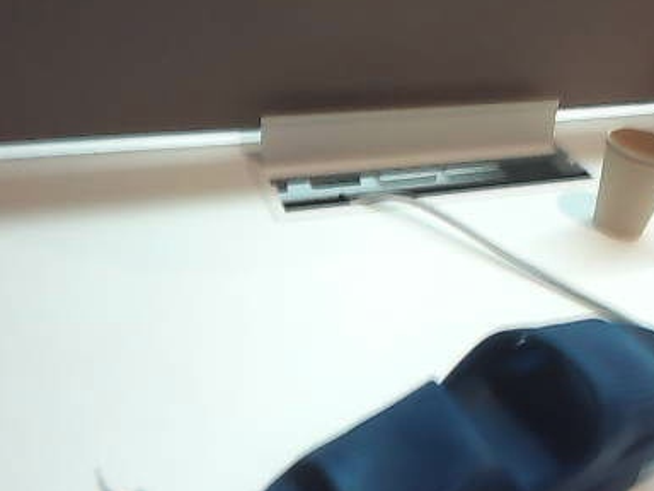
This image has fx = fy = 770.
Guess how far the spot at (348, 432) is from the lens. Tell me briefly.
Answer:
Looking through the camera, the spot at (348, 432) is about 0.477 m away.
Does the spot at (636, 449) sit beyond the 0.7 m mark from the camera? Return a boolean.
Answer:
false
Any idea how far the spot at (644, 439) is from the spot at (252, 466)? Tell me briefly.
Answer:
The distance from the spot at (644, 439) to the spot at (252, 466) is 0.250 m.
